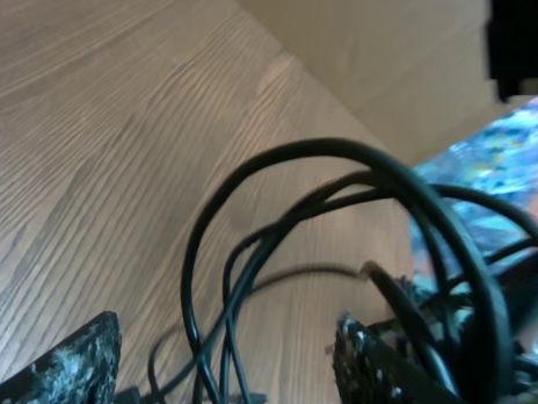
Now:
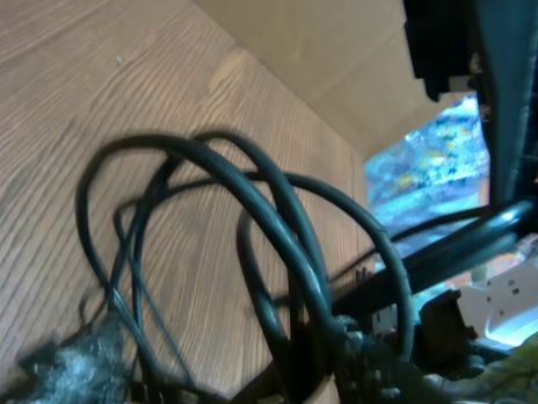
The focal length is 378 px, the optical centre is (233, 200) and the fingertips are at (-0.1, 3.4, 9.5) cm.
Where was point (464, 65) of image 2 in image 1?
out of view
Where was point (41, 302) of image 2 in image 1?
[101, 283]
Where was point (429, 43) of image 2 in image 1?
[508, 44]
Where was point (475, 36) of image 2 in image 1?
out of view
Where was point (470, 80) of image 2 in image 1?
out of view
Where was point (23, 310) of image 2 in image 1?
[86, 289]
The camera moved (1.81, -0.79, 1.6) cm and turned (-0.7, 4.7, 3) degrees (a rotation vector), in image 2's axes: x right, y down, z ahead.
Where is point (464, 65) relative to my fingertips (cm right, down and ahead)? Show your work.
In image 1: out of view, so can't triangulate
Estimated depth ≈ 15.1 cm
Right of the camera ≈ 9.4 cm
Down from the camera ≈ -5.4 cm
From the fingertips = (right, down, depth) - fingertips = (9.4, -5.4, 15.1) - (-0.1, 3.4, 9.5) = (9.5, -8.8, 5.6) cm
Would the fingertips close on that exact spot? no
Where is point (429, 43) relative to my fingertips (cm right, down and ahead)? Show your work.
In image 1: (508, 44)
Lens distortion: small, but the parallax is too slight for a reliable depth
Estimated depth ≈ 15.0 cm
Right of the camera = (x - centre x) * depth / focal length = (429 - 233) * 15.0 / 378 = 7.8 cm
Down from the camera = (y - centre y) * depth / focal length = (43 - 200) * 15.0 / 378 = -6.2 cm
From the fingertips = (right, down, depth) - fingertips = (7.8, -6.2, 15.0) - (-0.1, 3.4, 9.5) = (7.9, -9.6, 5.5) cm
Would the fingertips close on that exact spot? no
